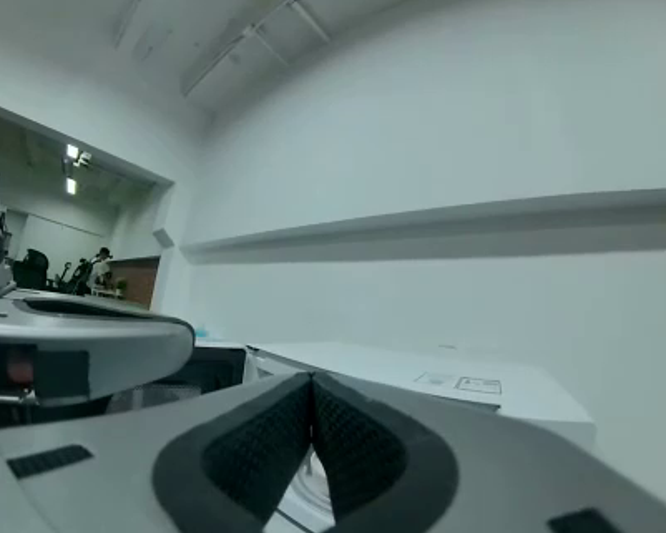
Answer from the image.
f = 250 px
Q1. Calculate the distance from the spot at pixel 160,274 to the spot at pixel 329,163. (in centimeters) Roughly is fine. Tell me briefly.
A1. Best guess: 199 centimetres.

Q2. Can you measure the spot at pixel 244,130 to the spot at pixel 231,122 (centimeters)? Roughly is fine. Answer in a sentence.
A2. The distance is about 38 centimetres.

Q3. The spot at pixel 329,163 closer than 200 centimetres to the lens? (yes/no)
A3. Yes.

Q4. Which has the larger distance to the camera, the spot at pixel 532,155 or the spot at pixel 231,122? Answer in a sentence.
A4. The spot at pixel 231,122 is deeper.

